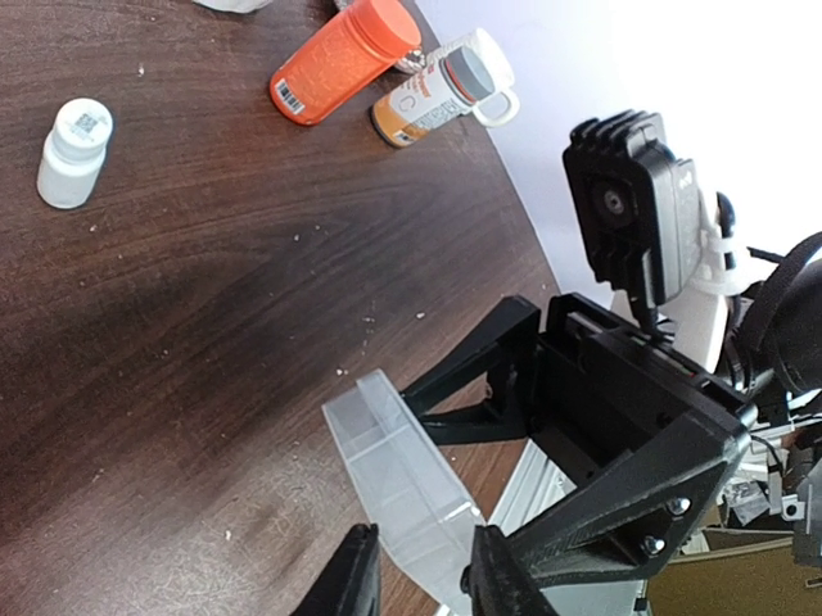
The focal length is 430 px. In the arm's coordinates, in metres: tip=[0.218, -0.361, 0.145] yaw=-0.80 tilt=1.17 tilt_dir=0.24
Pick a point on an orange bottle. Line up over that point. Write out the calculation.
Orange bottle: at (344, 58)
Where the gripper would land: (401, 544)
Offset right in the picture ≈ -0.015 m
Offset up in the picture ≈ 0.267 m
Picture right, in the arm's axes = (cos(yaw), sin(yaw)) = (cos(-0.80), sin(-0.80)) = (0.697, -0.717)
Picture up, in the arm's axes = (-sin(yaw), cos(yaw)) = (0.717, 0.697)
Move = offset right * picture right + offset up * picture up = -0.015 * (0.697, -0.717) + 0.267 * (0.717, 0.697) = (0.181, 0.197) m
Goal = tip + move = (0.218, -0.361) + (0.181, 0.197) = (0.399, -0.164) m
Length of the move = sqrt(0.181^2 + 0.197^2) = 0.268 m
Lined up before the move (within 0.02 m)? 0.268 >= 0.02, so no
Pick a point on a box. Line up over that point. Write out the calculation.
Box: at (403, 481)
Where the gripper would land: (401, 544)
Offset right in the picture ≈ 0.003 m
Offset up in the picture ≈ 0.017 m
Picture right, in the arm's axes = (cos(yaw), sin(yaw)) = (cos(-0.80), sin(-0.80)) = (0.697, -0.717)
Picture up, in the arm's axes = (-sin(yaw), cos(yaw)) = (0.717, 0.697)
Move = offset right * picture right + offset up * picture up = 0.003 * (0.697, -0.717) + 0.017 * (0.717, 0.697) = (0.014, 0.010) m
Goal = tip + move = (0.218, -0.361) + (0.014, 0.010) = (0.232, -0.351) m
Length of the move = sqrt(0.014^2 + 0.010^2) = 0.017 m
Lined up before the move (within 0.02 m)? 0.017 < 0.02, so yes
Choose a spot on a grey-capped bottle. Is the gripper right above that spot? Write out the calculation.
Grey-capped bottle: at (430, 96)
Where the gripper would land: (401, 544)
Offset right in the picture ≈ 0.077 m
Offset up in the picture ≈ 0.331 m
Picture right, in the arm's axes = (cos(yaw), sin(yaw)) = (cos(-0.80), sin(-0.80)) = (0.697, -0.717)
Picture up, in the arm's axes = (-sin(yaw), cos(yaw)) = (0.717, 0.697)
Move = offset right * picture right + offset up * picture up = 0.077 * (0.697, -0.717) + 0.331 * (0.717, 0.697) = (0.291, 0.175) m
Goal = tip + move = (0.218, -0.361) + (0.291, 0.175) = (0.509, -0.186) m
Length of the move = sqrt(0.291^2 + 0.175^2) = 0.340 m
Lined up (within 0.02 m)? 0.340 >= 0.02, so no
